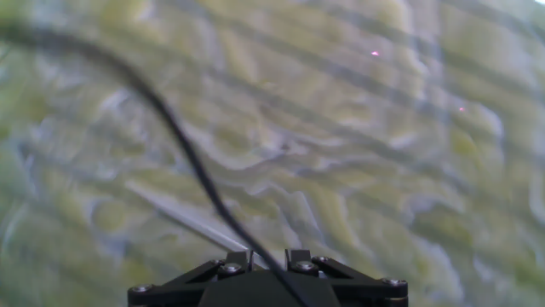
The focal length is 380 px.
the surface at x=496, y=140 depth (from camera) - 11.1 inches.
depth at the surface at x=124, y=30 - 11.9 inches.
viewer distance to the surface at x=112, y=101 - 12.0 inches.
the surface at x=496, y=140 ↔ the surface at x=124, y=30 distance - 11.5 inches.
the surface at x=112, y=101–the surface at x=313, y=212 distance - 7.1 inches.
depth reading for the surface at x=189, y=77 - 11.8 inches.
real distance the surface at x=387, y=62 to the surface at x=39, y=38 - 10.8 inches.
